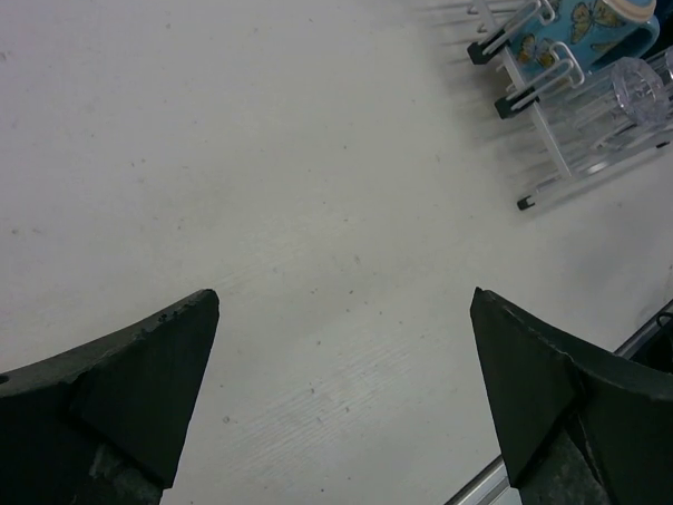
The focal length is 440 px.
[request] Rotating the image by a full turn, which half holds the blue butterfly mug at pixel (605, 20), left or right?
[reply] Right
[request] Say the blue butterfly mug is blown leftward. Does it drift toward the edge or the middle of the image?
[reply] The middle
